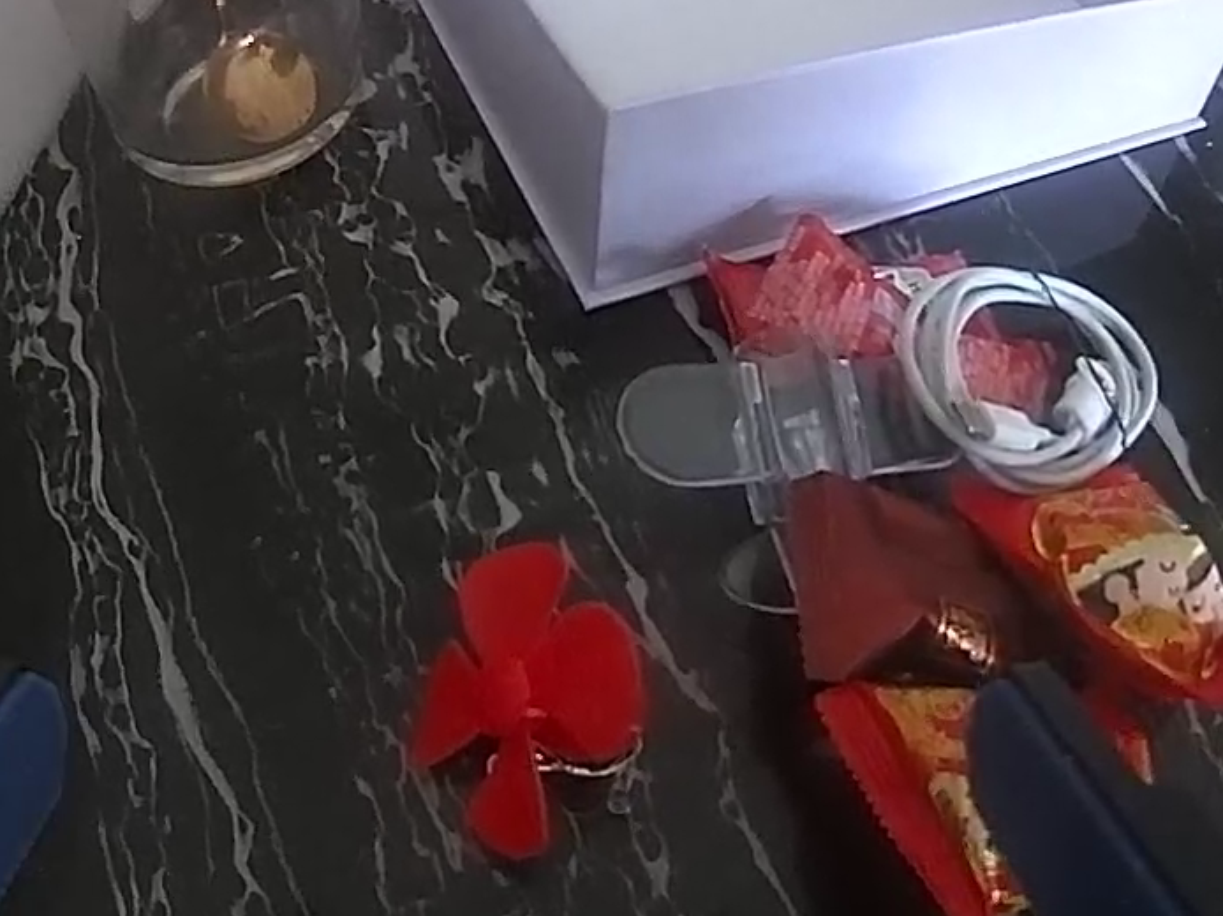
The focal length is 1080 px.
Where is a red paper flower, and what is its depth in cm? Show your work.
Position in the image: (552, 682)
Endpoints: (443, 762), (616, 614)
Apparent span = √((616 - 443)² + (762 - 614)²) = 228 px
Actual span ≈ 4.3 cm
Depth = focal length · actual span / apparent span = 1080 · 4.3 / 228 = 20.4 cm
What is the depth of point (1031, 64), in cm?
24.3
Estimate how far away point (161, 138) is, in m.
0.262
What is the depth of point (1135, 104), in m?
0.276
